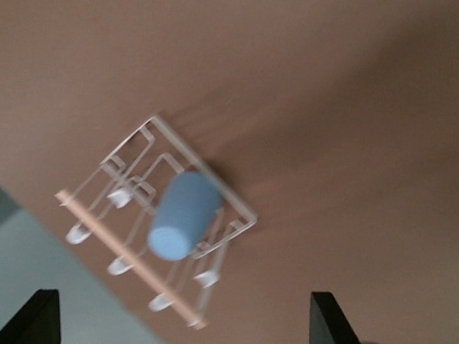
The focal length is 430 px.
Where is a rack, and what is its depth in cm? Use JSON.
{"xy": [136, 153], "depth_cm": 65.5}
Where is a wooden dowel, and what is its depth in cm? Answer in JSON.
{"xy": [132, 256], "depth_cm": 51.8}
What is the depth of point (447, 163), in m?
0.542
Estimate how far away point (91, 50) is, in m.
0.592
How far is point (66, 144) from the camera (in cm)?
68.1
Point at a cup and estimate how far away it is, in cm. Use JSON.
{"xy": [185, 216], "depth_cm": 54.3}
